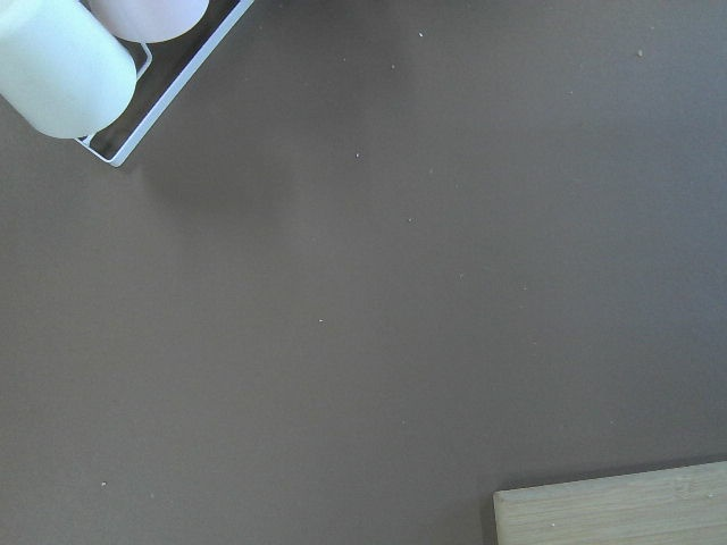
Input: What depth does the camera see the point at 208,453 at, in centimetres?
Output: Its depth is about 40.6 cm.
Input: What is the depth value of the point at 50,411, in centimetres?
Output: Approximately 40.3 cm.
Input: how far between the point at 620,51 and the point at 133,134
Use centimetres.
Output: The distance is about 39.6 cm.
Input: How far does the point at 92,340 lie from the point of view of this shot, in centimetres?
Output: Roughly 40.7 cm.
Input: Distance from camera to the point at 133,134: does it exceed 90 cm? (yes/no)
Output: No.
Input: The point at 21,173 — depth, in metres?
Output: That's 0.411 m.
